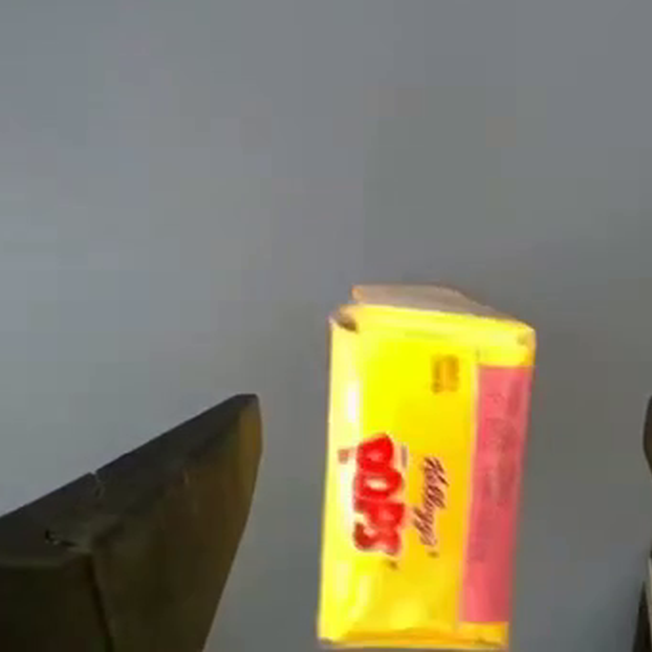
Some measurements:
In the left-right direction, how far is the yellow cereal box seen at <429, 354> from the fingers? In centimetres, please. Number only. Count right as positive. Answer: -0.4
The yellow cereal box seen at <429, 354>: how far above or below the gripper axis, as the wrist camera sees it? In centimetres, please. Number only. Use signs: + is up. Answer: 0.4
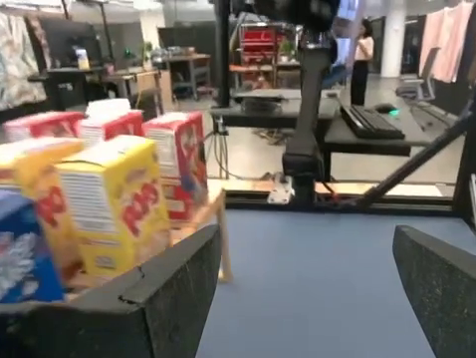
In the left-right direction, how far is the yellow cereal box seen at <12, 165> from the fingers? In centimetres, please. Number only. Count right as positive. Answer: -21.6
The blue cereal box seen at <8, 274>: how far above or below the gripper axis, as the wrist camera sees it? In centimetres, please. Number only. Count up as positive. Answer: -4.9
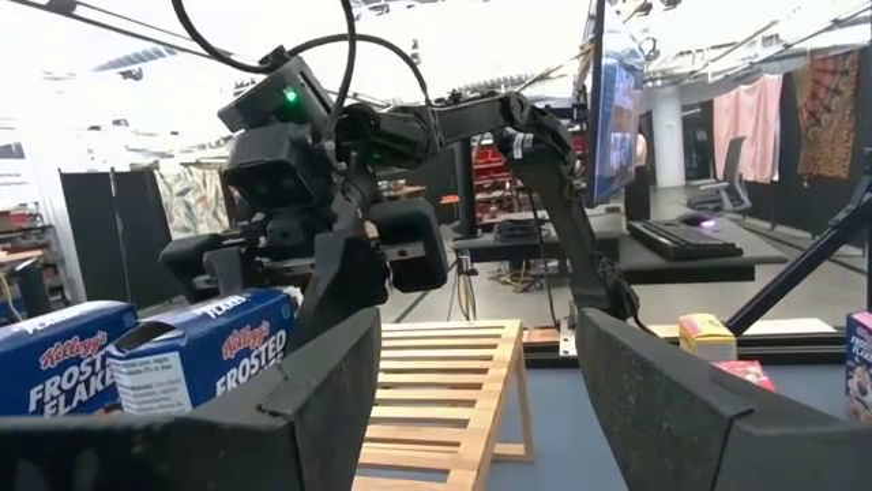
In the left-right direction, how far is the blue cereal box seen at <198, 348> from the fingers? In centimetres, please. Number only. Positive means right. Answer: -11.0
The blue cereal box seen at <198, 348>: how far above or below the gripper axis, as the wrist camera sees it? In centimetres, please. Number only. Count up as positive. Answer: -4.5
